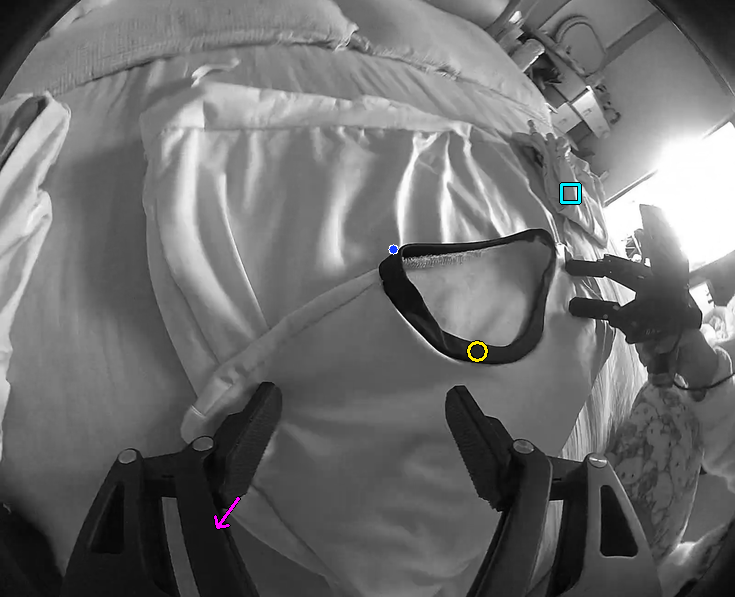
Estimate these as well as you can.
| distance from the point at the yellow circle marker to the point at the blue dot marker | 0.076 m |
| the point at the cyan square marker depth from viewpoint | 0.282 m |
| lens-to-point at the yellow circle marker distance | 0.149 m |
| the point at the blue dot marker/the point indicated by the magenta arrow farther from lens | the point at the blue dot marker |
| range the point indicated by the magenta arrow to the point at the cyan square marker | 0.444 m |
